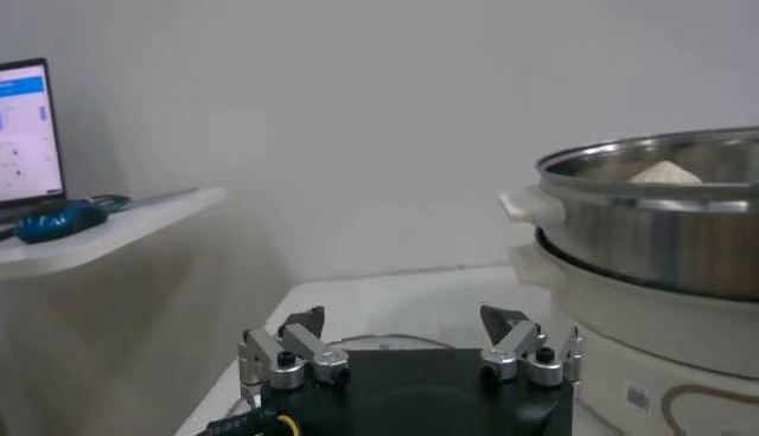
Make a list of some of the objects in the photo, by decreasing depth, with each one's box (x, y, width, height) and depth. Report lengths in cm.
1. laptop: [0, 59, 66, 164]; 66.8 cm
2. blue computer mouse: [15, 200, 94, 44]; 40.6 cm
3. white electric steamer pot: [500, 128, 259, 308]; 25.5 cm
4. metal steamer basket: [502, 128, 257, 173]; 23.3 cm

